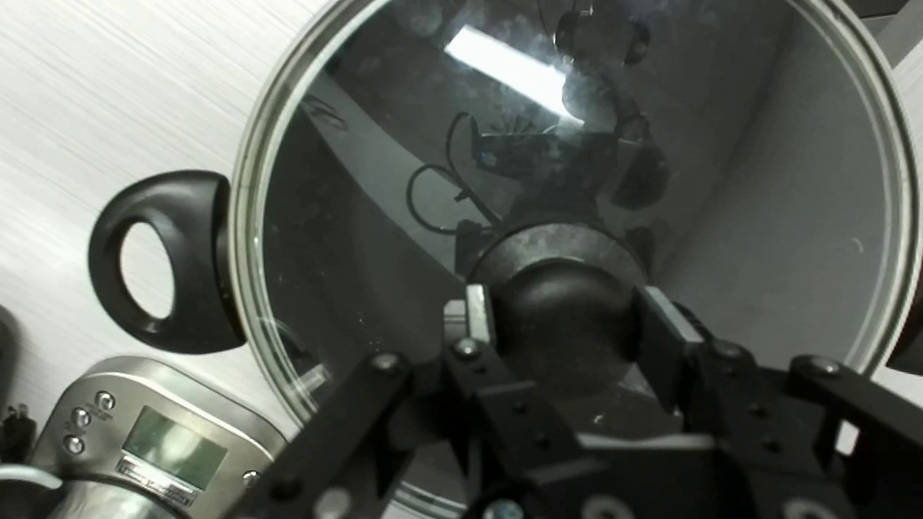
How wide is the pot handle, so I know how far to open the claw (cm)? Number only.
5.9

